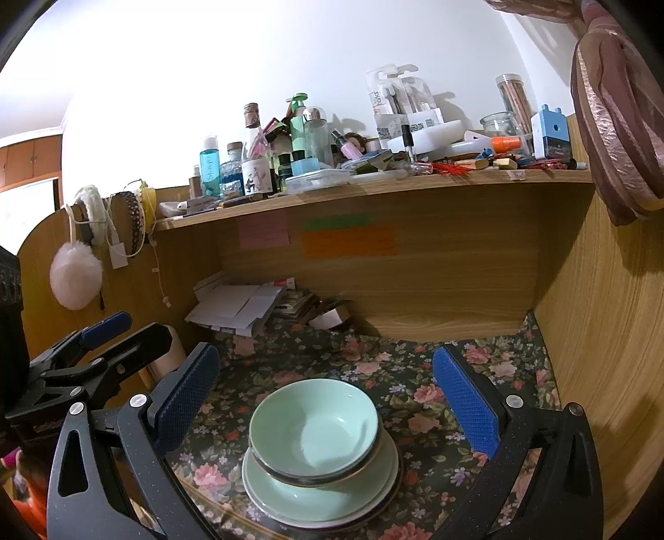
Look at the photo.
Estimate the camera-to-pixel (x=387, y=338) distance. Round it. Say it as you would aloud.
fifty-three centimetres
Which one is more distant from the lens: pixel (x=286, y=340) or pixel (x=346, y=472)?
pixel (x=286, y=340)
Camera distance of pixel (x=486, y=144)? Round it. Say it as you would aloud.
twenty-four centimetres
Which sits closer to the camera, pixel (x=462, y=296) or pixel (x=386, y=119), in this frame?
pixel (x=386, y=119)
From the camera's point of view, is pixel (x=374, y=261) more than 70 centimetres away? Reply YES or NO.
NO
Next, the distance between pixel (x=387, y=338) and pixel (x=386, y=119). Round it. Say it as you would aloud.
forty-three centimetres
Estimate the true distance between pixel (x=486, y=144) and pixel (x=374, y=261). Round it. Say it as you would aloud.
thirty-three centimetres
